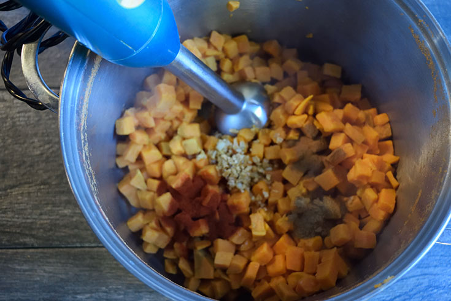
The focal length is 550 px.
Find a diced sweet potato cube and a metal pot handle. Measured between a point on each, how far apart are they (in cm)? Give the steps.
Diced sweet potato cube: at (203, 265), depth: about 37.4 cm
Metal pot handle: at (37, 77), depth: about 30.8 cm
Offset across the image: about 14.9 cm
Depth offset = 37.4 - 30.8 = 6.6 cm
Total distance = sqrt(offset across the image^2 + depth offset^2) = sqrt(14.9^2 + 6.6^2) = 16.3 cm
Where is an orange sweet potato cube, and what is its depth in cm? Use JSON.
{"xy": [327, 274], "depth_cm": 34.4}
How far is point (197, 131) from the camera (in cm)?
40.4
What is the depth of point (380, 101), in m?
0.401
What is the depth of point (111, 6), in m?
0.260
